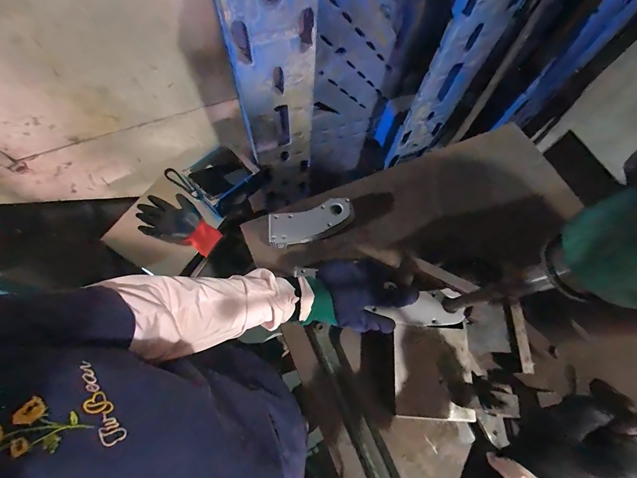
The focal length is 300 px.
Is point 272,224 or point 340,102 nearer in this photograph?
point 272,224

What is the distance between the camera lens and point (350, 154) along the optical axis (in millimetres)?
1036

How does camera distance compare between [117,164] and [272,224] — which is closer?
[272,224]

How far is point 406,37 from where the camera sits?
70.3 cm

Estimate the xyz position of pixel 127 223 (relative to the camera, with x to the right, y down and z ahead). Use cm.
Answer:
(-47.8, -3.9, 74.0)

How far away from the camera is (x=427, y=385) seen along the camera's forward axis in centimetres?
43.6

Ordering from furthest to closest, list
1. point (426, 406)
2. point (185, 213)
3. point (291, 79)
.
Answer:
point (185, 213) → point (291, 79) → point (426, 406)

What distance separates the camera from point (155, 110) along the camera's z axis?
69.9 cm

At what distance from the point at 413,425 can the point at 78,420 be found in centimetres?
47.3

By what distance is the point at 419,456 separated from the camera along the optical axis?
0.473 metres

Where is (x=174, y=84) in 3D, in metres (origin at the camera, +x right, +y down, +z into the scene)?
(-0.323, -0.346, 0.663)

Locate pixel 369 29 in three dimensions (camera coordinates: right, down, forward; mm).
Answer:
(110, -455, 644)

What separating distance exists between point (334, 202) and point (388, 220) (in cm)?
13.6

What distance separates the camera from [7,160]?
0.647 m

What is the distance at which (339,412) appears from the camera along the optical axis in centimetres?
53.3

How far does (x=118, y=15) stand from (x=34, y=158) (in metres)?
0.412

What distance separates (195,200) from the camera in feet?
2.458

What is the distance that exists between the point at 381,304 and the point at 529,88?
866 mm

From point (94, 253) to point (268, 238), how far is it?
46.9cm

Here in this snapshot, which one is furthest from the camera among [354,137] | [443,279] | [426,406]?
[354,137]

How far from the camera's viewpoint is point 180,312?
331 mm

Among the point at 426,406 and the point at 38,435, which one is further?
the point at 426,406

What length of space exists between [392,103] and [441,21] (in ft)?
0.757
